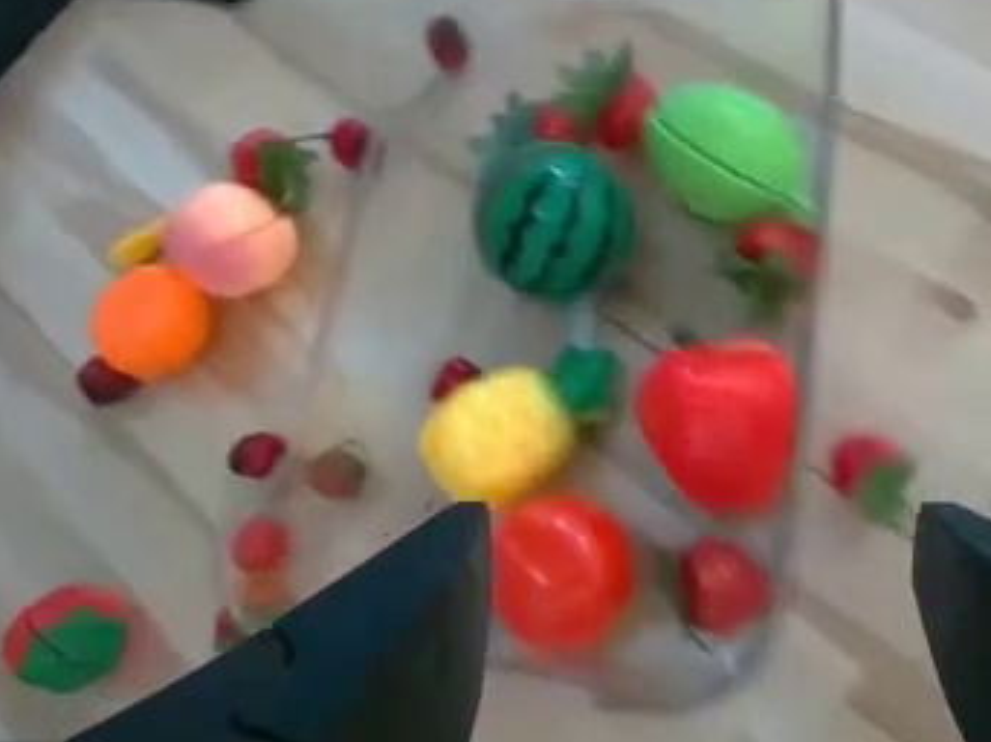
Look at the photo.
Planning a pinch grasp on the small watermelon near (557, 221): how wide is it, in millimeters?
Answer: 59 mm
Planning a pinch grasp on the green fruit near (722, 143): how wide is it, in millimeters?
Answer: 58 mm
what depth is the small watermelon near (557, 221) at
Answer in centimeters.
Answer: 34.7 cm
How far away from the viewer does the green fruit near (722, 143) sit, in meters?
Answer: 0.350 m
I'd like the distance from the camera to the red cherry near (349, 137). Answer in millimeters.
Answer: 445 mm
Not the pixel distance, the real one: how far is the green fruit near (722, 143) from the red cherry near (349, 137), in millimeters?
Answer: 195 mm
